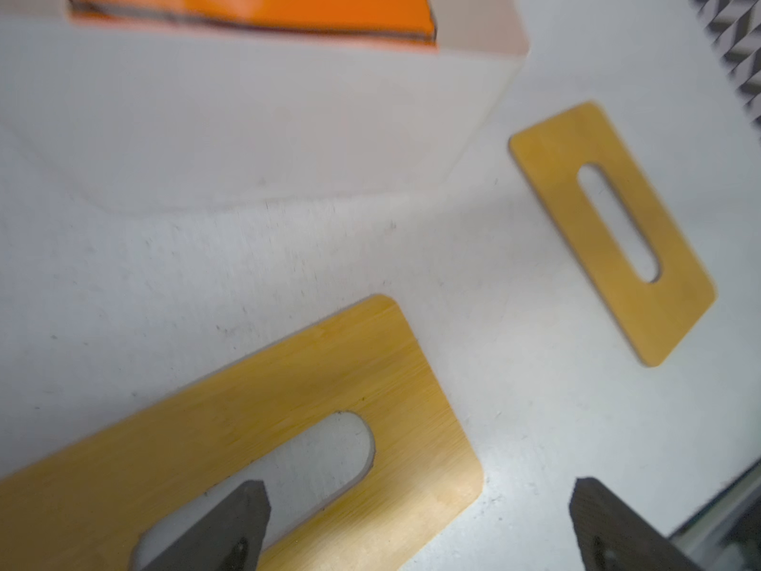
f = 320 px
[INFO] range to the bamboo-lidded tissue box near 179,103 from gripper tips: 15 centimeters
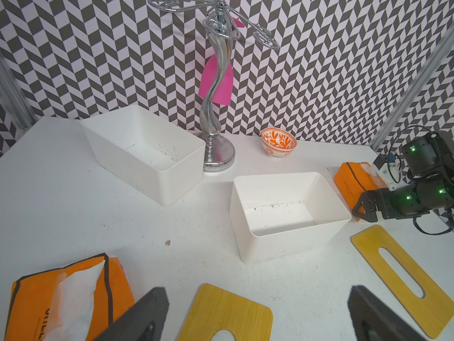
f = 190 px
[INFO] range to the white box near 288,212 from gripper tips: 39 centimeters
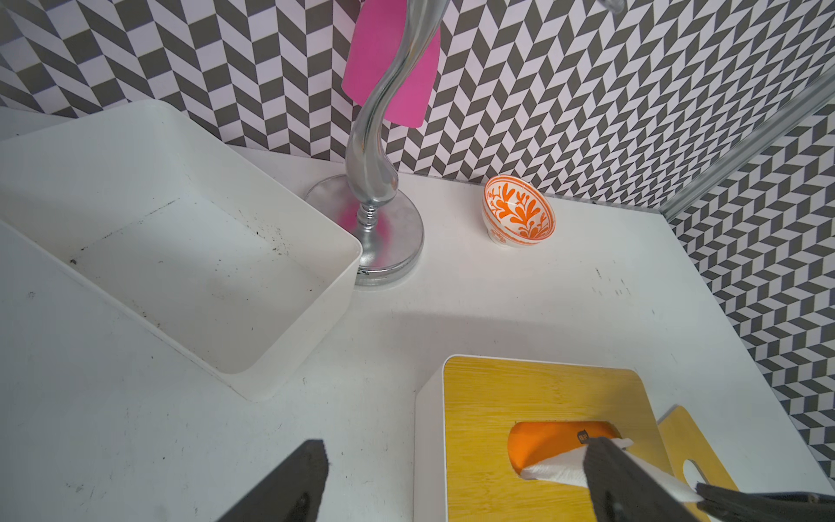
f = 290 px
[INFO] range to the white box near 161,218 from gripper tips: 37 centimeters
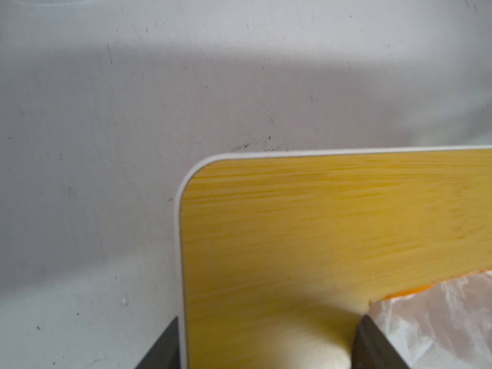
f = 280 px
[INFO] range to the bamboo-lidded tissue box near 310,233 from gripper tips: 4 centimeters
